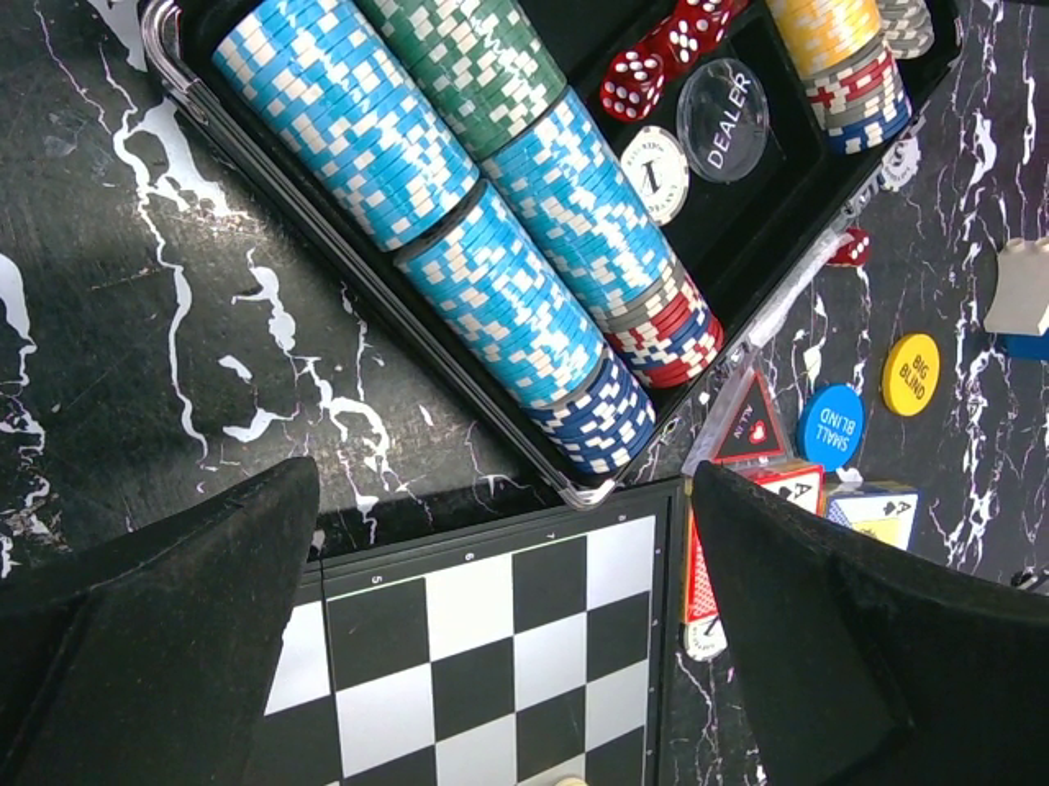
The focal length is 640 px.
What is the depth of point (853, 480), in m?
0.383
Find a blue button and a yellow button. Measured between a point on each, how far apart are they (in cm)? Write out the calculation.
Blue button: at (831, 418), depth ≈ 35.4 cm
Yellow button: at (908, 377), depth ≈ 38.3 cm
Offset across the image ≈ 6.6 cm
Depth offset = 38.3 - 35.4 = 2.9 cm
Total distance = sqrt(offset across the image^2 + depth offset^2) = sqrt(6.6^2 + 2.9^2) = 7.2 cm
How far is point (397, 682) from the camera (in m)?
0.234
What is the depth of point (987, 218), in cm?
40.5
